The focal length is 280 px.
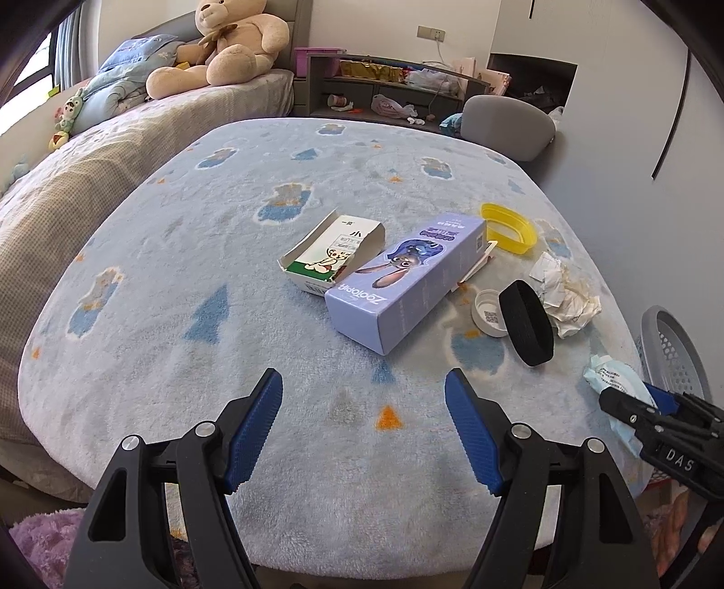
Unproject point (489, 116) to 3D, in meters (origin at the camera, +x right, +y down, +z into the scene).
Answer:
(0.405, -0.620, 0.671)

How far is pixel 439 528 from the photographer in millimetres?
111

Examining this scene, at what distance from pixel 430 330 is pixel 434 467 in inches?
3.72

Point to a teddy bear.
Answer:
(222, 45)

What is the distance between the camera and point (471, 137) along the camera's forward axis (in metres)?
0.787

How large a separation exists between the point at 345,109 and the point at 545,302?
4.370ft

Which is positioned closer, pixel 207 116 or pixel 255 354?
pixel 255 354

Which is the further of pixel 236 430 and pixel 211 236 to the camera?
pixel 211 236

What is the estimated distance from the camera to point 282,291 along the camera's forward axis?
0.655 ft

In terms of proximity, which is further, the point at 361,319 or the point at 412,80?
the point at 412,80

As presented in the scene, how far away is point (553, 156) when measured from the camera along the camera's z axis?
2.387 feet

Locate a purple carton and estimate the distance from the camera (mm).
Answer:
(407, 277), 163 mm

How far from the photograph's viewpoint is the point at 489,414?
0.082 meters

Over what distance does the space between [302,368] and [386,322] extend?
6.0 centimetres

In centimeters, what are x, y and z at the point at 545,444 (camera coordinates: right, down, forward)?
(5.5, 4.1, 6.4)

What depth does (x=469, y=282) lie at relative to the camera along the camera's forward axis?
0.228 metres

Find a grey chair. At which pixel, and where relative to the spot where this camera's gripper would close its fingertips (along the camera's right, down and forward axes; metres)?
(507, 127), offset (0.475, -0.635, 0.555)

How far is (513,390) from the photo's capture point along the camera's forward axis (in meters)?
0.168

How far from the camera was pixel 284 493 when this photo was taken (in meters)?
0.118

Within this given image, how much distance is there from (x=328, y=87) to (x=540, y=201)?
134.2 centimetres

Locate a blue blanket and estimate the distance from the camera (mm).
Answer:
(226, 227), 242 mm
